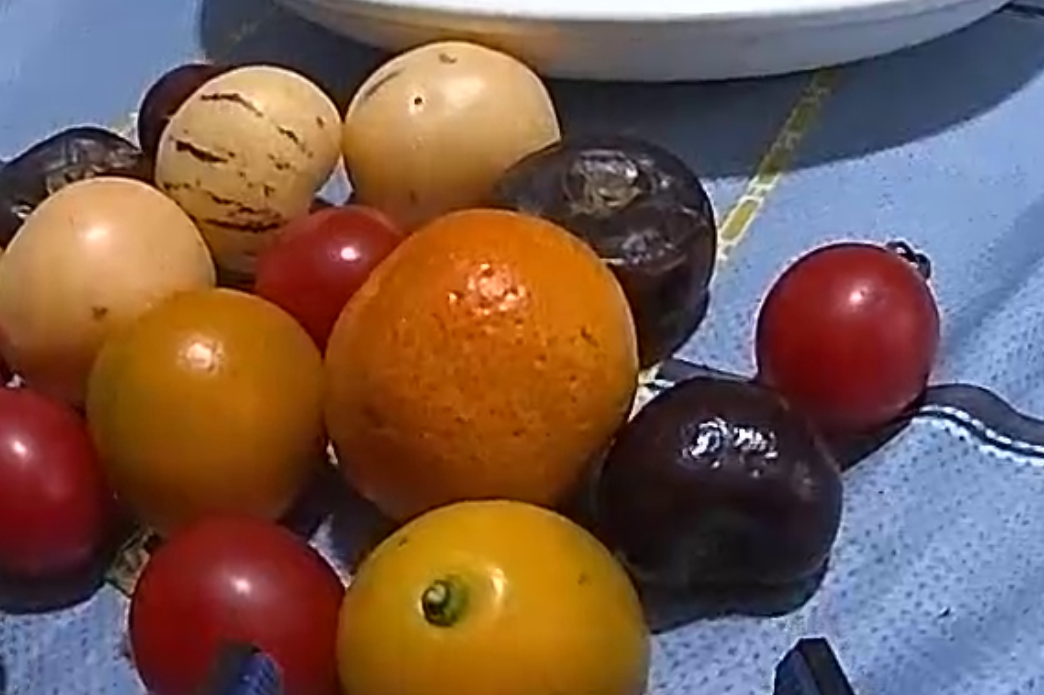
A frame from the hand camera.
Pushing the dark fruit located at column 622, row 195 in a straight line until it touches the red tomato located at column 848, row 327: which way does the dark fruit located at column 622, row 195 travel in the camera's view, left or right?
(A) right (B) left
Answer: A
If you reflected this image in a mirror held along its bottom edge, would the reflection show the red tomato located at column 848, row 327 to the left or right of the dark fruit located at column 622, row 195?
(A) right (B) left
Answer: A
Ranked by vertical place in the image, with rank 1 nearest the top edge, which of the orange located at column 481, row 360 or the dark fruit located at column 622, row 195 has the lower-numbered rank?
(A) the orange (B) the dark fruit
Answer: B
